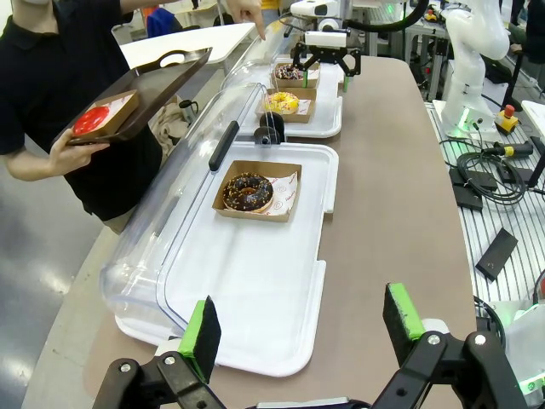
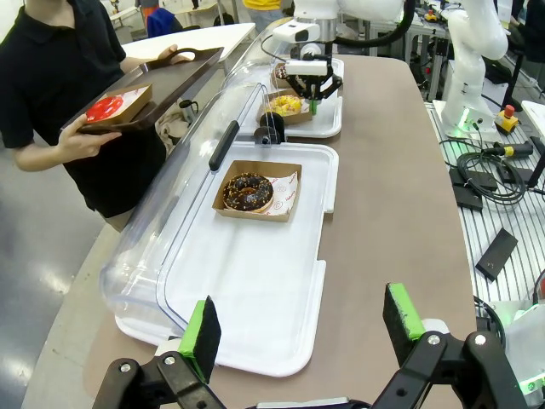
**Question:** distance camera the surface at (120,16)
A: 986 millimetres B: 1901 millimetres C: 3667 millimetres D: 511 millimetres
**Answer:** C

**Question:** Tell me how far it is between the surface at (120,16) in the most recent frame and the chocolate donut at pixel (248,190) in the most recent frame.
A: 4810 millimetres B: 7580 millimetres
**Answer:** A

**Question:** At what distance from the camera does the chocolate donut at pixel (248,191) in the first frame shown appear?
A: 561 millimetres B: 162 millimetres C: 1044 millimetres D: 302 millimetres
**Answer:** A

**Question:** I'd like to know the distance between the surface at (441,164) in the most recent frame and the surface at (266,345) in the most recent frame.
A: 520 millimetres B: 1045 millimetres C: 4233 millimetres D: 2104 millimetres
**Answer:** A

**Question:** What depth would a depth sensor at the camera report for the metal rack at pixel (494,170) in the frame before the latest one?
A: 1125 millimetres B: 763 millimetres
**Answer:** B

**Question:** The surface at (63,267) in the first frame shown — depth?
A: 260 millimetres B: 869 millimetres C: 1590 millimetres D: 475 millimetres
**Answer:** C

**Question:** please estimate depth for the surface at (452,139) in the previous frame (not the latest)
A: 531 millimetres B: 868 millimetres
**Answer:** B

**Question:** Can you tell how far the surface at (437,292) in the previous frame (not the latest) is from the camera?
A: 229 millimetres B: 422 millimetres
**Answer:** B

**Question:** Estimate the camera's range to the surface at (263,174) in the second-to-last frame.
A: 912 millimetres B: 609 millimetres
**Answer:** B

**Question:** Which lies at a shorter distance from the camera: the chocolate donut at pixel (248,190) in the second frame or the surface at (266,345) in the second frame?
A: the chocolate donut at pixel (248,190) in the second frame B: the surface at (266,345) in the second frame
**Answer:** B

